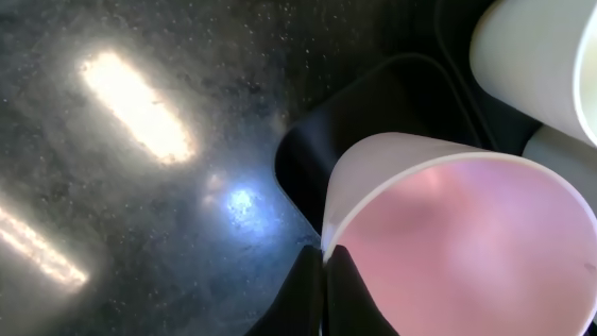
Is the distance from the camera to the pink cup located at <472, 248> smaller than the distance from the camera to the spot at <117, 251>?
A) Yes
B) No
A
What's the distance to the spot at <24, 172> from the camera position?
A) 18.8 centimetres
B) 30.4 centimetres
A
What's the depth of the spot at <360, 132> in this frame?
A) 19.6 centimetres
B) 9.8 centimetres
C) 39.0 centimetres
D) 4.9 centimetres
A
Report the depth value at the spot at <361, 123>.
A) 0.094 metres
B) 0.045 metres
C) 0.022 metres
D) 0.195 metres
D
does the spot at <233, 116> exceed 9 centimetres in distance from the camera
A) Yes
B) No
A
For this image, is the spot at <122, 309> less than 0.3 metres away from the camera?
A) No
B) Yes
B
